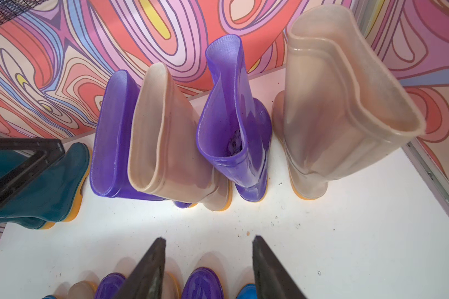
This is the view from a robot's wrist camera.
[request] With depth measured from the camera, does `depth(the purple boot at (203, 293)) < depth(the beige boot at (346, 115))` hold? Return JSON.
[reply] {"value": "no"}
[request] If a second camera were placed far out along the first camera's view direction, facing back at it, which object would it see as closer, the beige boot at (346, 115) or the purple boot at (203, 293)? Return JSON.
[reply] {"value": "the purple boot"}
[request] Tracing a straight line with your finger from the purple boot at (203, 293) toward the beige boot at (346, 115), do you move left or right? Return JSON.
[reply] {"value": "right"}
[request] If a printer prints this photo starting from its bottom edge, which of the purple boot at (203, 293) or the beige boot at (346, 115) gets printed first? Return JSON.
[reply] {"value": "the purple boot"}
[request] If this shot were displayed mirrored, like a selfie preview, is the beige boot at (346, 115) on the right or left of the purple boot at (203, 293)? Return JSON.
[reply] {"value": "left"}
[request] A graduated filter darkens the photo progressively toward its top edge. Which of the purple boot at (203, 293) or the beige boot at (346, 115) gets darkened more? Return JSON.
[reply] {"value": "the beige boot"}
